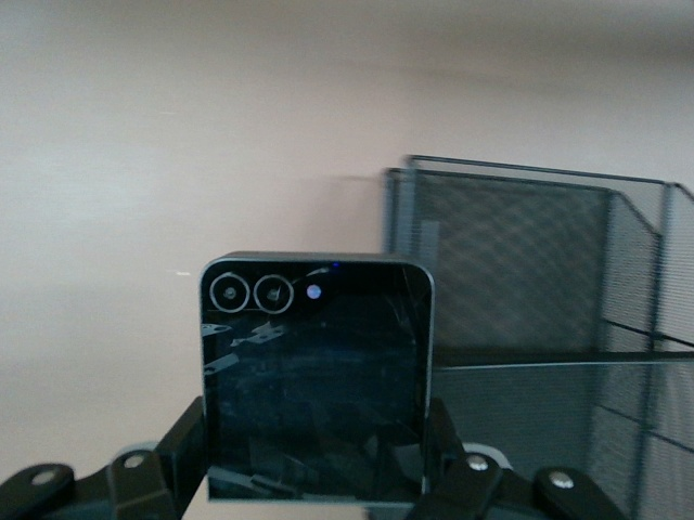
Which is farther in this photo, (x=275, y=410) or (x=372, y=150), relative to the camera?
(x=372, y=150)

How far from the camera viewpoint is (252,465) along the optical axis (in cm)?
13.4

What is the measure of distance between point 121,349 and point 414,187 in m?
0.289

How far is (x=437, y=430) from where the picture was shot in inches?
5.06

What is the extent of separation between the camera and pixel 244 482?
5.29 inches

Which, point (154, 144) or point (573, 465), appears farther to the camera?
point (573, 465)

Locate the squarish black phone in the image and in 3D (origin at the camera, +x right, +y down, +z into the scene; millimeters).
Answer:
(313, 379), at (-11, 37, 132)

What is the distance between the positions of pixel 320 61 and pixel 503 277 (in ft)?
0.859

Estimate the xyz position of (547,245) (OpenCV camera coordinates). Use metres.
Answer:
(0.194, -0.016, 0.411)

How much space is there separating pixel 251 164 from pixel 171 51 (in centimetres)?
11.1

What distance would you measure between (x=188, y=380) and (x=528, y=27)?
453 millimetres

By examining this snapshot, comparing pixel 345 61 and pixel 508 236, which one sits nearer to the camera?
pixel 345 61

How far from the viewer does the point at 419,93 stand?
383mm

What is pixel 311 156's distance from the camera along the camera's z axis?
368 mm

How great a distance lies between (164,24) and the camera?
0.341 metres

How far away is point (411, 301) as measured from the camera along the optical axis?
130 millimetres

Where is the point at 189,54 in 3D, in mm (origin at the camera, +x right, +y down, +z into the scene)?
(-133, -172, 346)

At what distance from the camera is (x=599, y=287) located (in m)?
0.424
